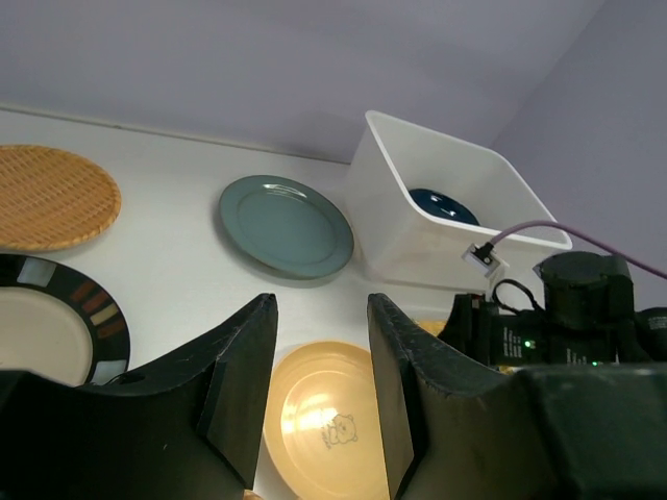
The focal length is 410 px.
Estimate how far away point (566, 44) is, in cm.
86.1
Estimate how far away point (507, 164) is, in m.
0.799
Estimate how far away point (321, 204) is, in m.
0.707
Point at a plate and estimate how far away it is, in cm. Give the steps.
Pixel: (278, 219)
Opposite edges: (221, 196), (351, 255)
Apparent span = √((351 - 221)² + (255 - 196)²) = 143 px
True span ≈ 21.8 cm
Distance from the camera = focal length · true span / apparent span = 410 · 21.8 / 143 = 62.5 cm
